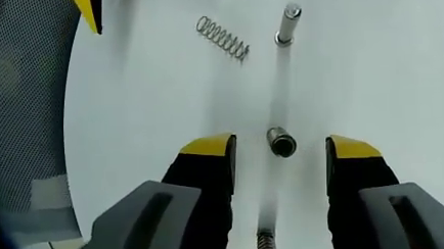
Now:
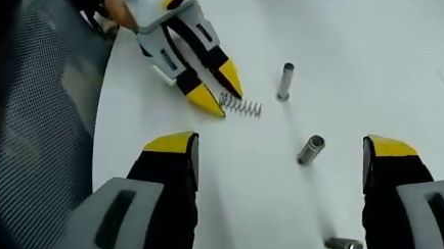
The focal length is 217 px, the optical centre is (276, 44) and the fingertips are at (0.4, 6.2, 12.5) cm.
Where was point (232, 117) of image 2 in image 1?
[209, 52]
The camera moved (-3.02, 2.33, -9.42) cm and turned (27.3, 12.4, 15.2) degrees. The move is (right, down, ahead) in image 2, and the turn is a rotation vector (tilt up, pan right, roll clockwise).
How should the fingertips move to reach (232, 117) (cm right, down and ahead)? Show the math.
Same point in image 1: (209, 52)
Lens distortion: small
Corrected for the turn = (209, 52) rotated by (-27.3, -12.4, -15.2) degrees = (157, 205)
Disparity in y = 205 - 117 = 88 px
Pixels from centre = 205 - 44 = 161 px
Depth = (focal length * move down - pixels from centre * move ahead) / disparity = (217 * 2.33 - 161 * (-9.42)) / 88 = (505.61 - (-1516.62)) / 88 = 2022.23 / 88 = 23.0 cm
Right of the camera: about -4.9 cm
Down from the camera: about 8.3 cm
Offset = (right, down, depth) - fingertips = (-4.9, 8.3, 23.0) - (0.4, 6.2, 12.5) = (-5.3, 2.1, 10.5) cm
Would closing now pinch that exact spot? no
